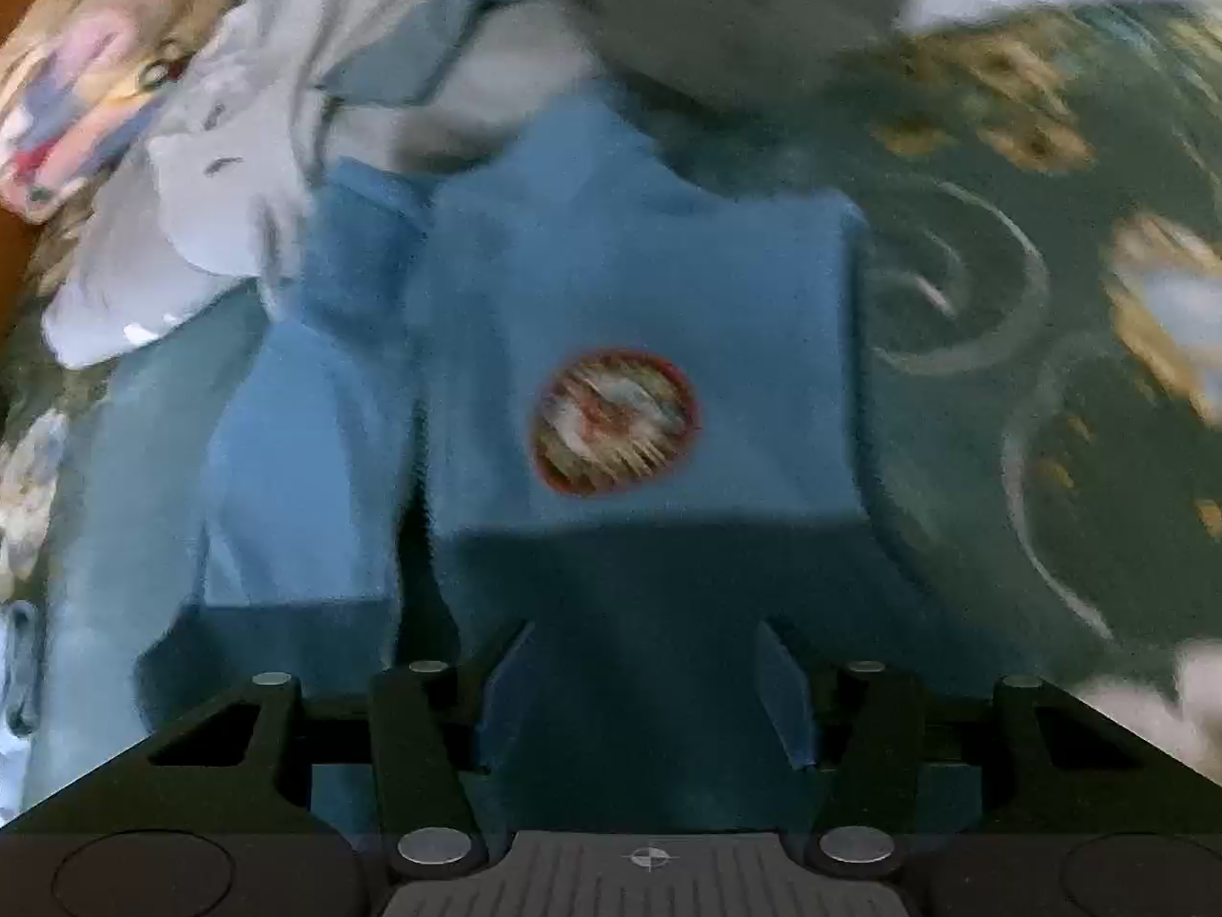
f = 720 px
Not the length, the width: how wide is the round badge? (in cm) 5.8 centimetres
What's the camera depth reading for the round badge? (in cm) 23.8 centimetres
